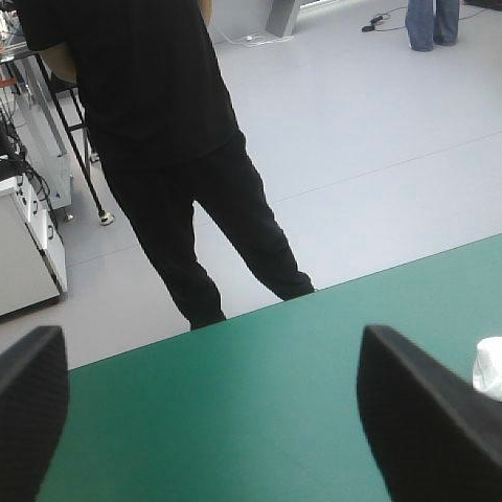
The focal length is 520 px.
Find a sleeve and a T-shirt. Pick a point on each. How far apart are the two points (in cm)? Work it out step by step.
Sleeve: pixel (40, 20), depth ≈ 116.6 cm
T-shirt: pixel (154, 94), depth ≈ 120.8 cm
Offset in the image plane ≈ 29.3 cm
Depth offset = 120.8 − 116.6 = 4.2 cm
Total distance = √(offset in the image plane² + depth offset²) = √(29.3² + 4.2²) = 29.6 cm
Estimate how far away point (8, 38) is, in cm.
246.8
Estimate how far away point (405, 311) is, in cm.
80.4
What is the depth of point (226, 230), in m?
1.49
